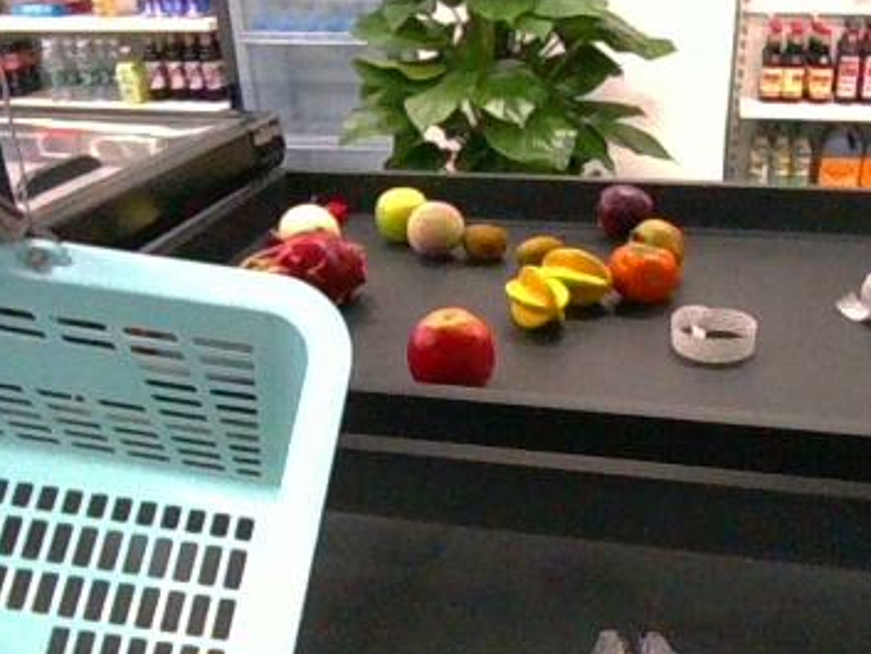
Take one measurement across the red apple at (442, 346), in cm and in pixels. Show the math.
Actual size ≈ 9.3 cm
Opposite edges: (408, 346), (494, 346)
Size in the image = 494 - 408 = 86 px
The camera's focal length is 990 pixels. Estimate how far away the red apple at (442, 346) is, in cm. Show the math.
Depth = focal length × actual size / size in the image = 990 × 9.3 / 86 = 107.1 cm
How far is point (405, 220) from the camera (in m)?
1.480
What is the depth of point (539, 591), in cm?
77.6
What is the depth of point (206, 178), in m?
1.458
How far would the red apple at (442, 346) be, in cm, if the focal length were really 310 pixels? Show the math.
Depth = focal length × actual size / size in the image = 310 × 9.3 / 86 = 33.5 cm
